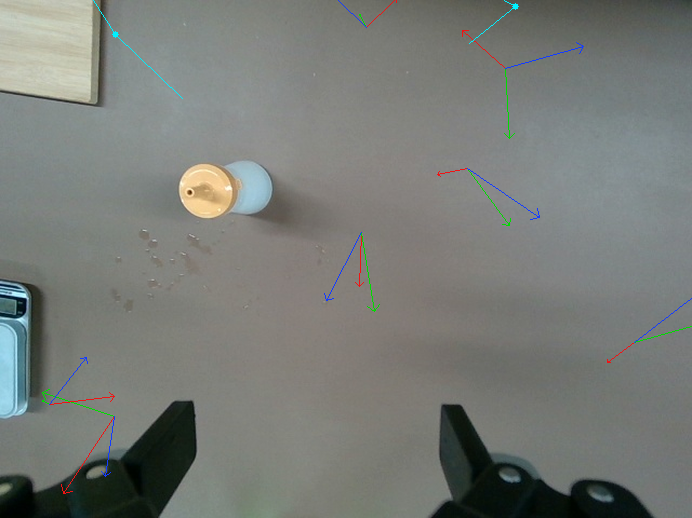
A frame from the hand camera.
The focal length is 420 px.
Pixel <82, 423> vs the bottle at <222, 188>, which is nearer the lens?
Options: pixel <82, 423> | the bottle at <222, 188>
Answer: the bottle at <222, 188>
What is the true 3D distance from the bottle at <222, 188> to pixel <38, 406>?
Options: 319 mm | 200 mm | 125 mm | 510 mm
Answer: 510 mm
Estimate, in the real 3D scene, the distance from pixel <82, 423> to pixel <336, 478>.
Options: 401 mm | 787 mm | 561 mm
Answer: 401 mm
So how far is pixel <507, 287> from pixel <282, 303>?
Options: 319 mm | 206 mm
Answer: 319 mm
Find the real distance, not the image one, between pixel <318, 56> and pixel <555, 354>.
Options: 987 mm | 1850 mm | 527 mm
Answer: 527 mm
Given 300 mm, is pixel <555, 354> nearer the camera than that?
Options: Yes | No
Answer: No
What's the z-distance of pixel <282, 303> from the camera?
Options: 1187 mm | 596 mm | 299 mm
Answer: 596 mm
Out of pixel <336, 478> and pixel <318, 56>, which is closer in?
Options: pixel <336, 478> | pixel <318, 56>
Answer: pixel <318, 56>
